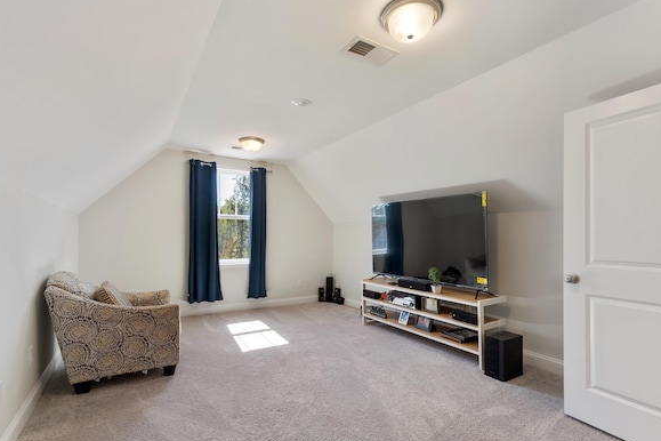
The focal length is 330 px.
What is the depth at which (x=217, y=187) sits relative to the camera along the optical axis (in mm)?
5063

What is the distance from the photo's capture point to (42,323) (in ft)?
8.12

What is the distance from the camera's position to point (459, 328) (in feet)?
11.5

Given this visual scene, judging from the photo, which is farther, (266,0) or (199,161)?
(199,161)

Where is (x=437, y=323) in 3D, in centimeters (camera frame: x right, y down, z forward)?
(122, 118, 381)

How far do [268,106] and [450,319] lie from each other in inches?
107

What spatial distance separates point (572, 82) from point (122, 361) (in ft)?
12.6

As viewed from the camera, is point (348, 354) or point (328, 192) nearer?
point (348, 354)

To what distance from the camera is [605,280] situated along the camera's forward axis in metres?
2.09

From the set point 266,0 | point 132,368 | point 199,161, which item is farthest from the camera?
point 199,161

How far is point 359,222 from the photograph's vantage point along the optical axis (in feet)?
18.0

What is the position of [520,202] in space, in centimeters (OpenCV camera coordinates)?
(180, -17, 322)

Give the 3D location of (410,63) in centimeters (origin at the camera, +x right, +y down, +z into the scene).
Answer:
(55, -110, 234)

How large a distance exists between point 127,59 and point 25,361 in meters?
2.06

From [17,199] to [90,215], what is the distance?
256 cm

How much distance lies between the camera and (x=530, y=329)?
3.15 meters

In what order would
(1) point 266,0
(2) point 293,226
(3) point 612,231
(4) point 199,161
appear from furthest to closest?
(2) point 293,226 > (4) point 199,161 > (3) point 612,231 > (1) point 266,0

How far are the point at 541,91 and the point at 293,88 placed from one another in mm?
1830

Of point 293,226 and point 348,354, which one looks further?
point 293,226

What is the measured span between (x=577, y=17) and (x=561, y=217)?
1.68m

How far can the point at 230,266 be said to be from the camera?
515cm

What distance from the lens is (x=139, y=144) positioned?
124 inches

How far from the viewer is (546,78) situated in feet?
7.57
